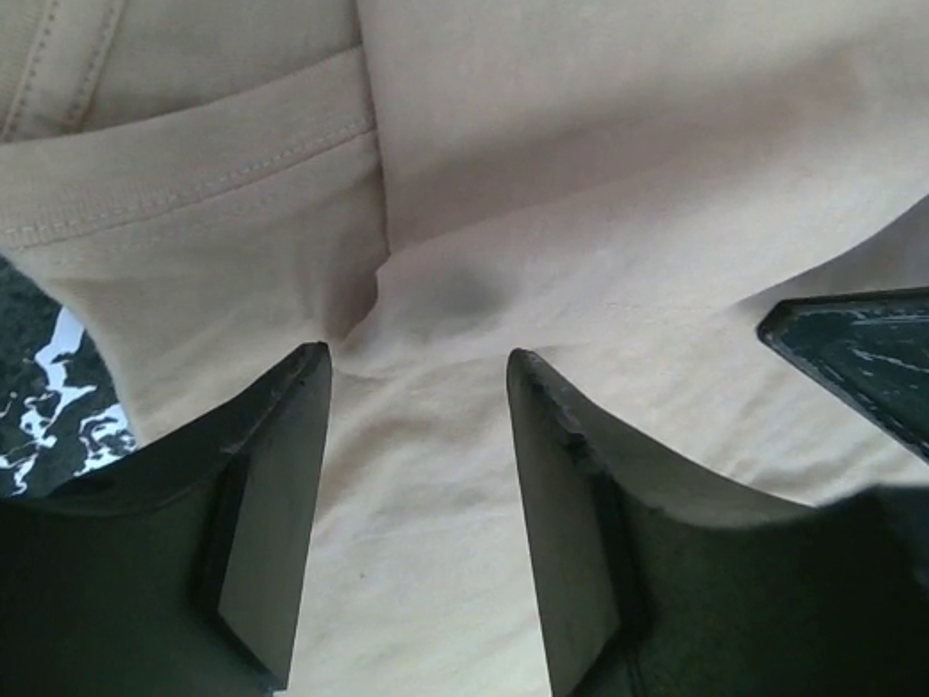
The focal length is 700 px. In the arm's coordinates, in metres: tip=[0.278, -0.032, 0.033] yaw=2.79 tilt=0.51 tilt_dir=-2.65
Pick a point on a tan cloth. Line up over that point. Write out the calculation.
Tan cloth: at (667, 90)
Where the gripper would land: (414, 359)
Error right in the picture ≈ 0.068 m
Error up in the picture ≈ 0.050 m
Picture right, in the arm's axes = (cos(yaw), sin(yaw)) = (cos(2.79), sin(2.79)) = (-0.939, 0.344)
Picture up, in the arm's axes = (-sin(yaw), cos(yaw)) = (-0.344, -0.939)
Move = error right · picture right + error up · picture up = 0.068 · (-0.939, 0.344) + 0.050 · (-0.344, -0.939) = (-0.081, -0.024) m
New position = tip + move = (0.278, -0.032) + (-0.081, -0.024) = (0.197, -0.056) m
Distance to move = √((-0.081)² + (-0.024)²) = 0.084 m
Lined up to begin with (within 0.02 m)? 0.084 ≥ 0.02, so no
